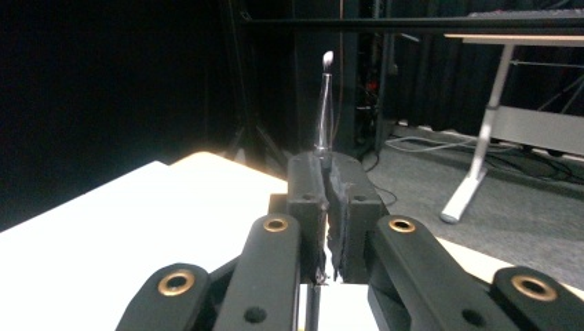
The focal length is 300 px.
[request] How far back from the lens is pixel (418,251)?
A) 6.2 cm B) 3.1 cm C) 12.5 cm
[reply] A)
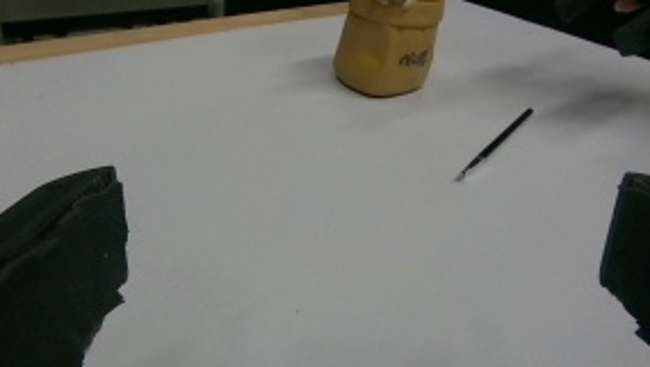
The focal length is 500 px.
[request] How far back from the lens is pixel (320,317)?
A) 21.1 cm B) 33.4 cm C) 13.3 cm D) 52.9 cm
[reply] A)
